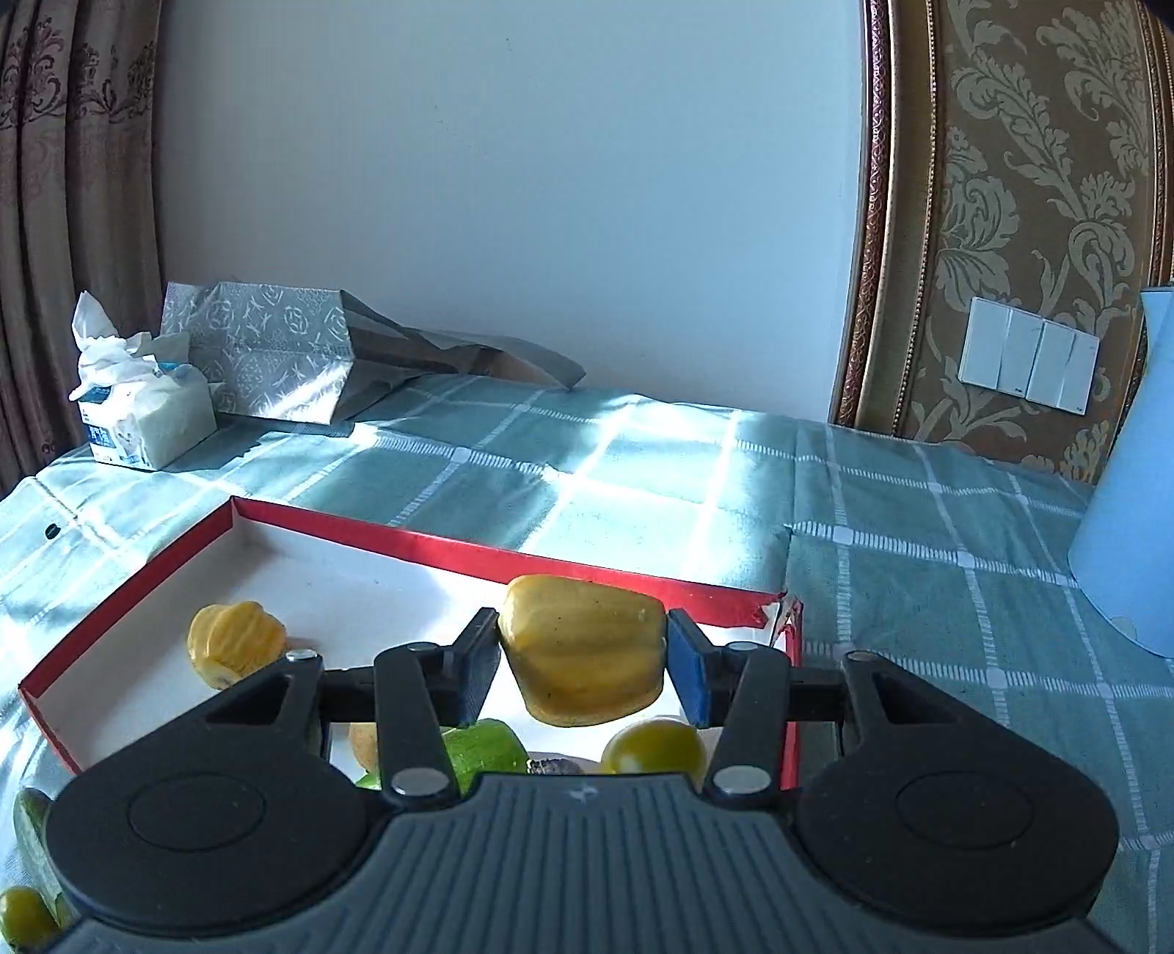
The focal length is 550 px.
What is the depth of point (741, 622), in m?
0.23
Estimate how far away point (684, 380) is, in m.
0.64
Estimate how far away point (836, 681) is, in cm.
8.3
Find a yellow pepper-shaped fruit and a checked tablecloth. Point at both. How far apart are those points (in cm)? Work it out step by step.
Yellow pepper-shaped fruit: at (584, 650), depth ≈ 11.9 cm
Checked tablecloth: at (918, 528), depth ≈ 32.4 cm
Offset across the image ≈ 22.8 cm
Depth offset = 32.4 - 11.9 = 20.5 cm
Total distance = √(offset across the image² + depth offset²) = √(22.8² + 20.5²) = 30.7 cm
